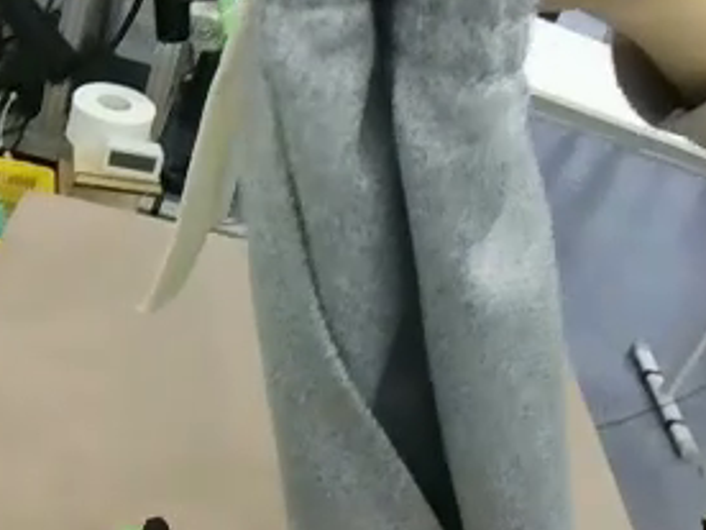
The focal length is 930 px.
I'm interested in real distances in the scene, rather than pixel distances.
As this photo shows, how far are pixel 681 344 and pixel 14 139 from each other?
7.013ft

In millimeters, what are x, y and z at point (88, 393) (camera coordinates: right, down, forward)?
(-208, 98, 706)

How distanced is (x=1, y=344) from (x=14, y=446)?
110 mm

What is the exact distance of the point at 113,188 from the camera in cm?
209.7

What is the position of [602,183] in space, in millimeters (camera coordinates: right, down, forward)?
(1070, -357, 3913)

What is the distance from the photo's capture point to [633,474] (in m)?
2.240

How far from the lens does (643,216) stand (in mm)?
3754

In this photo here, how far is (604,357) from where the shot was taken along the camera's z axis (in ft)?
8.858

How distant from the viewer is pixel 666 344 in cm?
287.9

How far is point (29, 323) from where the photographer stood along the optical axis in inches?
29.43

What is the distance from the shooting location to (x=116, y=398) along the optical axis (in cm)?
71.2

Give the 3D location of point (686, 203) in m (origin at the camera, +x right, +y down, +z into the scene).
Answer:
(1.506, -0.285, 4.037)

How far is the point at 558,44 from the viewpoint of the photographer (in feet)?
6.806

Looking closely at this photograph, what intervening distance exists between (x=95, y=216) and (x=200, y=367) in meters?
0.225

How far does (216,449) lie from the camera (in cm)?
70.4
